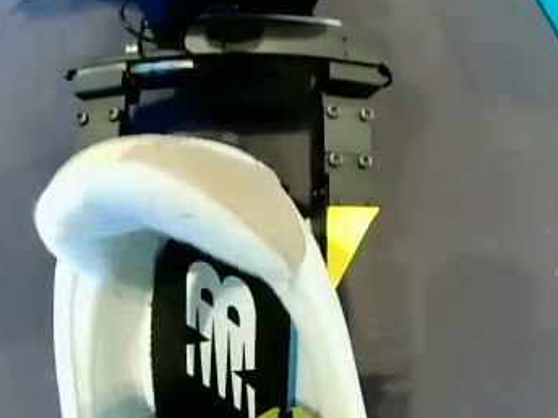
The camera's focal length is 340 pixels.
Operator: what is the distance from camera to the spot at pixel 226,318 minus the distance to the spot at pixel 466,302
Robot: -4.3 centimeters
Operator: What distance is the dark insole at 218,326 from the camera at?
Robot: 11.9 centimeters
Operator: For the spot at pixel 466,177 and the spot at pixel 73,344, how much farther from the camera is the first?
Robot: 10.1 centimeters
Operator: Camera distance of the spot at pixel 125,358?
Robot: 10.2 centimeters
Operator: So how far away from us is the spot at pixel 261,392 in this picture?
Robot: 11.1 centimeters
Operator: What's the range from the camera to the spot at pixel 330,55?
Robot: 12.3 centimeters
